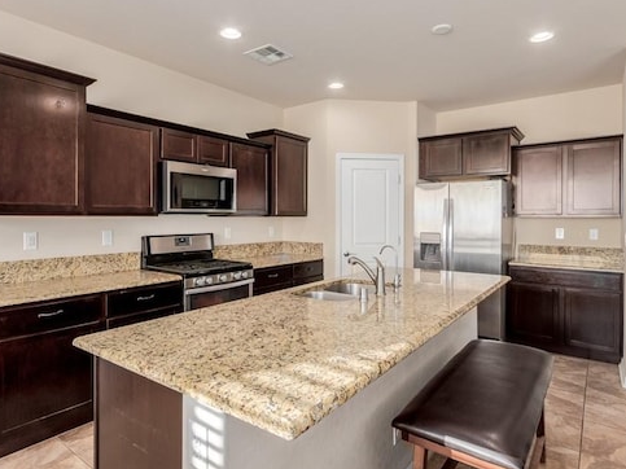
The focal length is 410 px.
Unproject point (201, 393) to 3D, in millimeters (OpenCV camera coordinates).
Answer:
(-286, 403, 1038)

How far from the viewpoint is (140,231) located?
138 inches

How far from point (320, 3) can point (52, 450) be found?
3.19 metres

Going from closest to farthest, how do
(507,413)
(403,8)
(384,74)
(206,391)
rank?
(206,391) → (507,413) → (403,8) → (384,74)

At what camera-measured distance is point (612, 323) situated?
12.9 feet

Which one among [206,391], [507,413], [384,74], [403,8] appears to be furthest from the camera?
[384,74]

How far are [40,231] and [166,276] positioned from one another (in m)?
0.94

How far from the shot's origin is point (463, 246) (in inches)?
175

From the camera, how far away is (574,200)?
14.1 feet

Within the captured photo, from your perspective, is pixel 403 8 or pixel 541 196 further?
pixel 541 196

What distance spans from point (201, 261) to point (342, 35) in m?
2.37

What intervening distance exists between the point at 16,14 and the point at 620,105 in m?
5.50

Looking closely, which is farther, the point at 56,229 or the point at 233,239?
the point at 233,239

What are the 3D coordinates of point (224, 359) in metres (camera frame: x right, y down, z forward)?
(-0.27, 0.38, 1.25)

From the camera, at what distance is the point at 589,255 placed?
14.8 ft

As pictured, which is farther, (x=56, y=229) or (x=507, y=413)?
(x=56, y=229)

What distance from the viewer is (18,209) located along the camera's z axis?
2.40 meters

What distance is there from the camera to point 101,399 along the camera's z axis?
4.87ft

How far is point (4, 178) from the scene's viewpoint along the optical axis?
7.62 feet

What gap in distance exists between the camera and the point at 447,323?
1.77 meters

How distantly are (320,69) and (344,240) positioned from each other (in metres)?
1.97

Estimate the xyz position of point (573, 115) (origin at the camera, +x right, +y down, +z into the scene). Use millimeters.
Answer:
(2863, -1314, 4584)

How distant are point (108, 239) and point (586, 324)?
443cm
